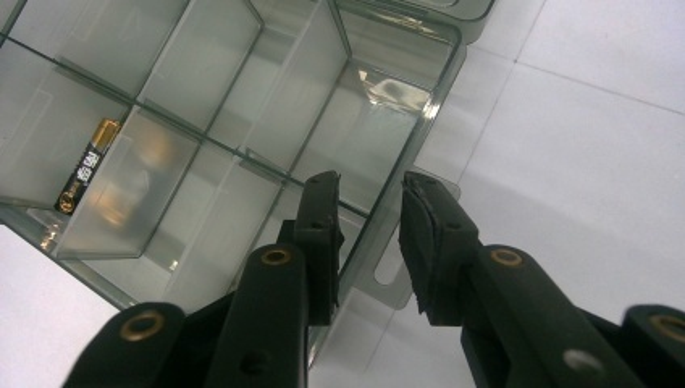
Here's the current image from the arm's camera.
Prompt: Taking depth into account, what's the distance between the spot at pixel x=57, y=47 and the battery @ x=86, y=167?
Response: 9.3 cm.

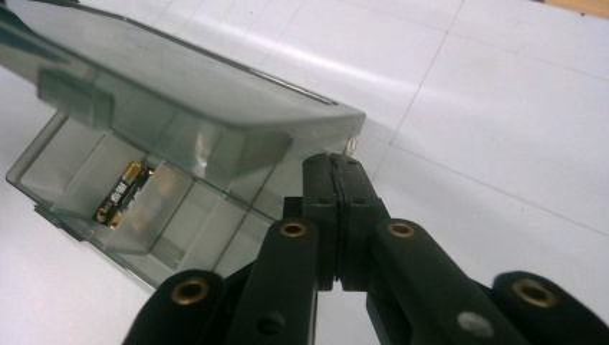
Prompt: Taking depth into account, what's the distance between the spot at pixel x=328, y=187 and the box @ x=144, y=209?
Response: 15.0 cm.

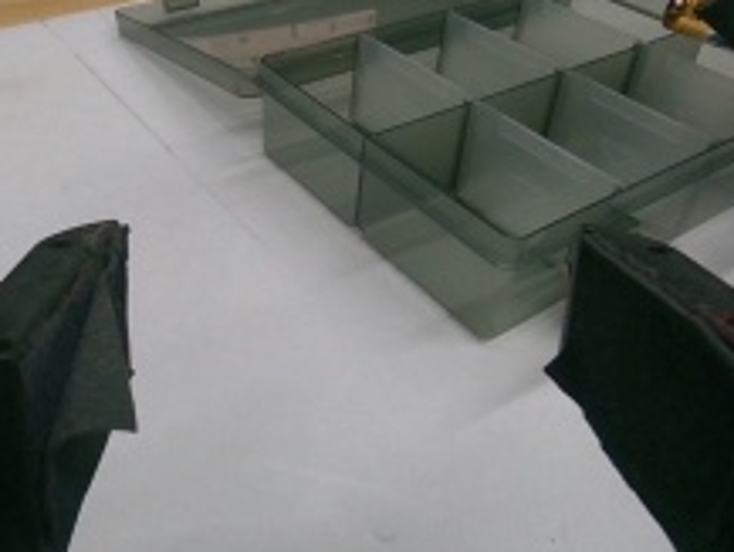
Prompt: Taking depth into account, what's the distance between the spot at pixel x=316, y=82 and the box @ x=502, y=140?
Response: 8.3 cm.

